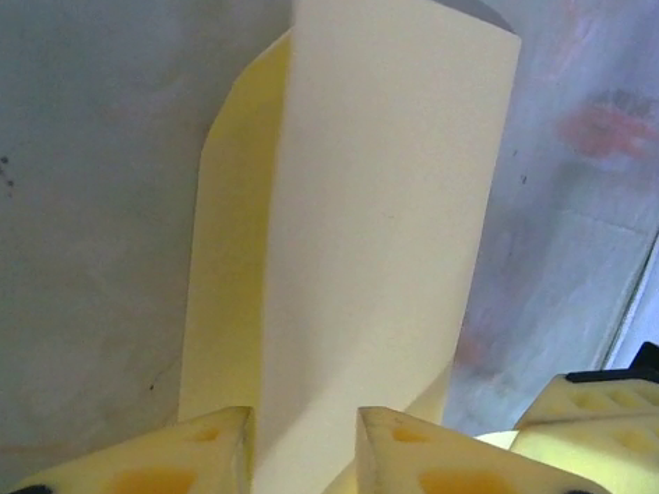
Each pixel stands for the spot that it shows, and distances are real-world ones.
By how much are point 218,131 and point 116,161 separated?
1.6 cm

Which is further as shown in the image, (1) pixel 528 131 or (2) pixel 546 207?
(2) pixel 546 207

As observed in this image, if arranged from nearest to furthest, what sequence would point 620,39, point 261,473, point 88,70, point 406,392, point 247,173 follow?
1. point 88,70
2. point 247,173
3. point 261,473
4. point 406,392
5. point 620,39

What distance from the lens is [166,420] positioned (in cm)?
9.3

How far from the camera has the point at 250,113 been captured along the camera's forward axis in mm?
81

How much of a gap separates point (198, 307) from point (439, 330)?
0.290 feet

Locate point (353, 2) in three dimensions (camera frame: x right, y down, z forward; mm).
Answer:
(4, -41, 90)

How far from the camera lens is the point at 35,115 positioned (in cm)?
6.0

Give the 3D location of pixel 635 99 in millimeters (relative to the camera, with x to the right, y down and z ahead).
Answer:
(140, -67, 254)

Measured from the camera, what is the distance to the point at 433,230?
0.438 feet

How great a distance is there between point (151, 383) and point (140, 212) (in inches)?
1.17

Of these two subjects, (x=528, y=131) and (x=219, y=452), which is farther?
(x=528, y=131)

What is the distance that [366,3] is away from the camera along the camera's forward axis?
0.093 metres

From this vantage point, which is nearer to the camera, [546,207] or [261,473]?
[261,473]

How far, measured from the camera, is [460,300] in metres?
0.165

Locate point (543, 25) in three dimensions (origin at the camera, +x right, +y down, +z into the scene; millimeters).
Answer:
(60, -62, 153)

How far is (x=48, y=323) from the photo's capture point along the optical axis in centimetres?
7.0

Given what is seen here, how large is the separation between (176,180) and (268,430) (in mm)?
53

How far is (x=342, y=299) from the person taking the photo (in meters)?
0.111

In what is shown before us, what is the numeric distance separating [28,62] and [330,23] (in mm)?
47

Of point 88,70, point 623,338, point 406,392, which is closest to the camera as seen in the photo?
point 88,70

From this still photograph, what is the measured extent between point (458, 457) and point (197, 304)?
0.147ft

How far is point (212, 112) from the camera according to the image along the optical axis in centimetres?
7.8
